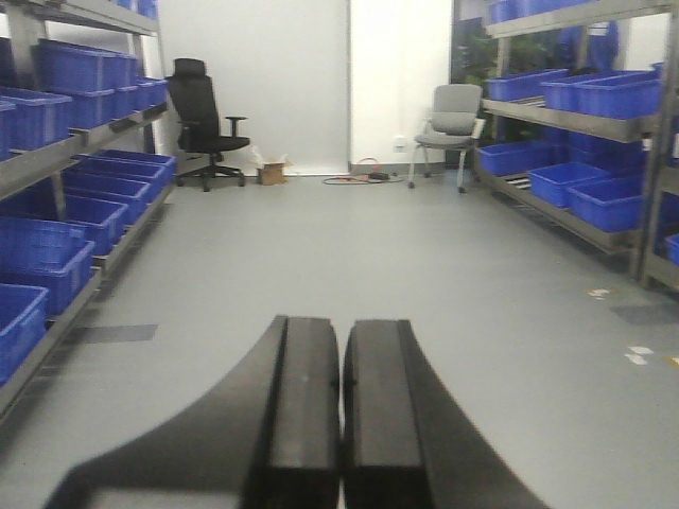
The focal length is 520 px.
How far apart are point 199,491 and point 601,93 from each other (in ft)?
9.345

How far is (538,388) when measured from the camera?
5.508ft

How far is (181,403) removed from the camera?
169.8 cm

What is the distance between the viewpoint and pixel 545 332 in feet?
6.657

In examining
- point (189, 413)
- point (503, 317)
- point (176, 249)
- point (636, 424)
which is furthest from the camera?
point (176, 249)

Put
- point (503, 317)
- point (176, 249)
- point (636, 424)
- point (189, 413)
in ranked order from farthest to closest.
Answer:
point (176, 249) → point (503, 317) → point (636, 424) → point (189, 413)

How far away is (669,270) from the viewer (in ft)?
7.457

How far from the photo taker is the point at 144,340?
6.712 ft

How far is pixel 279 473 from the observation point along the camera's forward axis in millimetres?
74

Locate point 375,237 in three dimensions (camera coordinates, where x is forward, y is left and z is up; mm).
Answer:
(3283, -299, -37)

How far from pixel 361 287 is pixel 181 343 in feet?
3.044

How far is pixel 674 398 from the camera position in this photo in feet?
5.059

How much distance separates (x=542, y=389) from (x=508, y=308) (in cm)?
60.9

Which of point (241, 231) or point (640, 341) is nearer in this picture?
point (640, 341)

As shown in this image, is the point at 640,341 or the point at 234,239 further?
the point at 234,239

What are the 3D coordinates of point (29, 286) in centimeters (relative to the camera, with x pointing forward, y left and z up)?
(168.3, 95.0, -17.8)

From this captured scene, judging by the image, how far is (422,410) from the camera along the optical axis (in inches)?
3.24

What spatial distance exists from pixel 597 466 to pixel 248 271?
182.5cm

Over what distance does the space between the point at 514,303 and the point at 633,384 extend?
61.3cm

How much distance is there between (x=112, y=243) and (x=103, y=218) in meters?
0.203

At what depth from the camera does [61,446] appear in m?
1.480

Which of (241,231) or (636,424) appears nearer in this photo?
(636,424)

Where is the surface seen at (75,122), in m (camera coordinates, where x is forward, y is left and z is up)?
(1.985, 0.946, 0.410)
